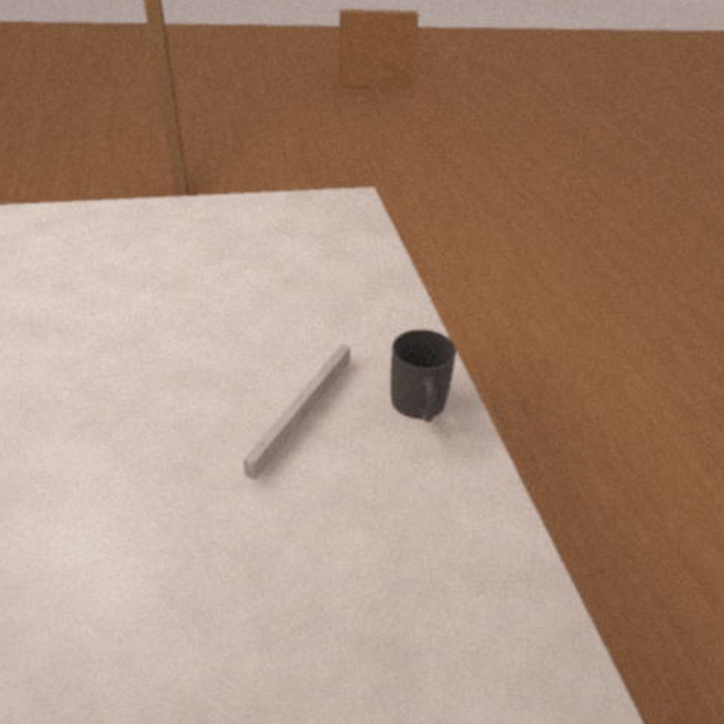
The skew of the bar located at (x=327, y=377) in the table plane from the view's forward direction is 25 deg.
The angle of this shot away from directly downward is 50 deg.
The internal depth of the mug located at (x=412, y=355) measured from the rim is 0.07m.
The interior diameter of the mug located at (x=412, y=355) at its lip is 0.07m.
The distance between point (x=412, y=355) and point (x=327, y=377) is 0.10m.
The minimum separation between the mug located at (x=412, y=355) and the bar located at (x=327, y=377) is 0.07m.
